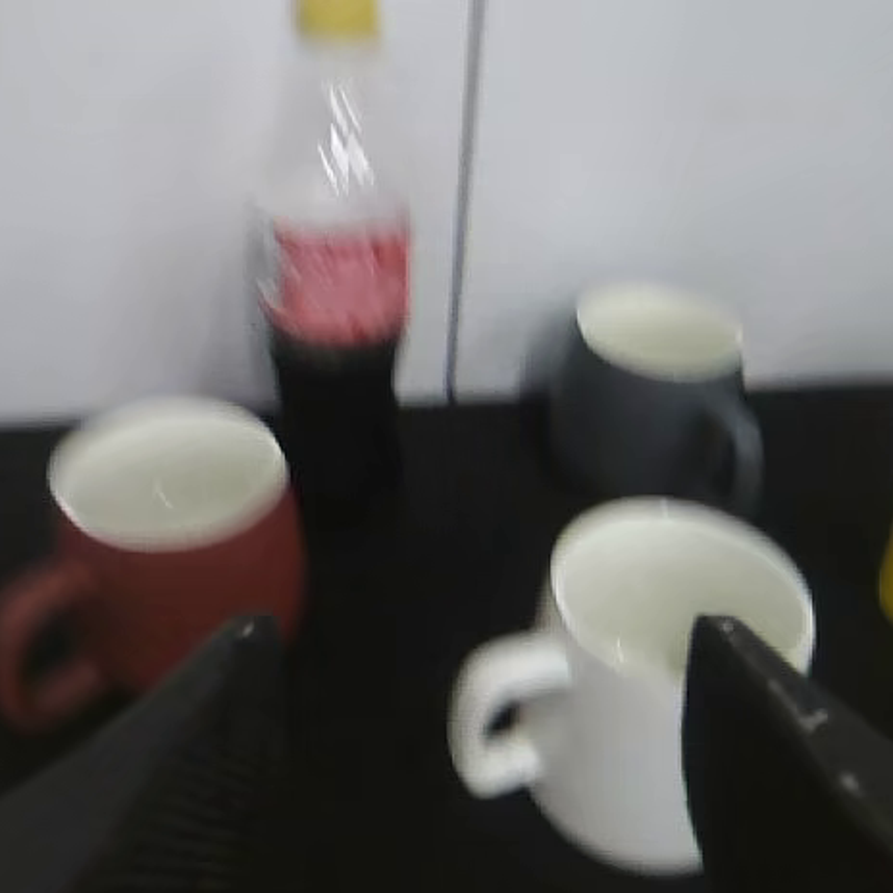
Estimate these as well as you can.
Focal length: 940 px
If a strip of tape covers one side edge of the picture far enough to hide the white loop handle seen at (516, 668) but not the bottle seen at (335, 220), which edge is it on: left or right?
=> Right.
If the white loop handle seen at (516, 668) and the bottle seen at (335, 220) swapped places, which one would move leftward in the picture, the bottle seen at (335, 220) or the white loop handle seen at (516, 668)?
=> The white loop handle.
